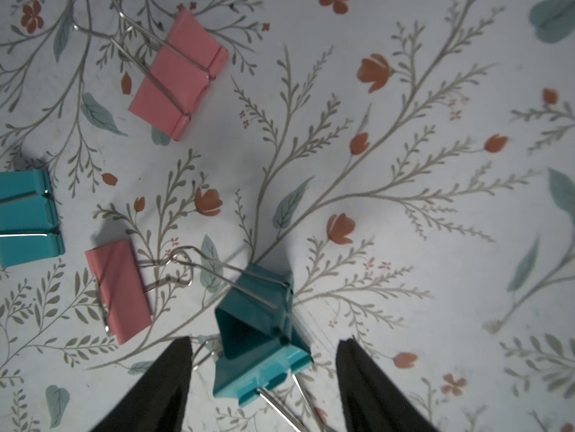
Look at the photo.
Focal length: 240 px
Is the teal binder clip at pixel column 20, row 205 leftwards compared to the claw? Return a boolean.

True

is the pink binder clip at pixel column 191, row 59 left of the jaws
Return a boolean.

True

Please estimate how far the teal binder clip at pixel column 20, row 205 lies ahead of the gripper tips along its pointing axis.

It's 6.4cm.

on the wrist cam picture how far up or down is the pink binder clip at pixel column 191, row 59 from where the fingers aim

Go 9.7cm up.

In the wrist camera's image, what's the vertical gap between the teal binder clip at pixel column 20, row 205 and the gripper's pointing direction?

Go 2.8cm up.

